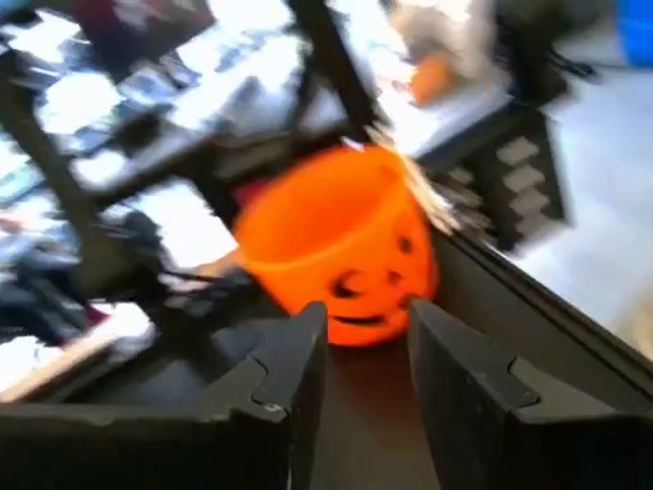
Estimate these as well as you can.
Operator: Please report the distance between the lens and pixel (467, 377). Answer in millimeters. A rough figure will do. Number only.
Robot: 72
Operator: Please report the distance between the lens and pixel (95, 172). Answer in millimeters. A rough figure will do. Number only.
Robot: 922
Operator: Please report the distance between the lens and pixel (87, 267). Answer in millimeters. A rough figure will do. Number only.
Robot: 513
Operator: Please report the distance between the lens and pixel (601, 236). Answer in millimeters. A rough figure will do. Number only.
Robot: 1449
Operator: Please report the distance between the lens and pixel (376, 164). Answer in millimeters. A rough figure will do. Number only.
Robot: 435
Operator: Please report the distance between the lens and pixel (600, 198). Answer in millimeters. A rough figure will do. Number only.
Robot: 1593
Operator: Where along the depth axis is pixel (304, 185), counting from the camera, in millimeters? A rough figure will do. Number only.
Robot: 465
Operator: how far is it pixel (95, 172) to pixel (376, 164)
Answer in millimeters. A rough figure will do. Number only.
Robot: 731
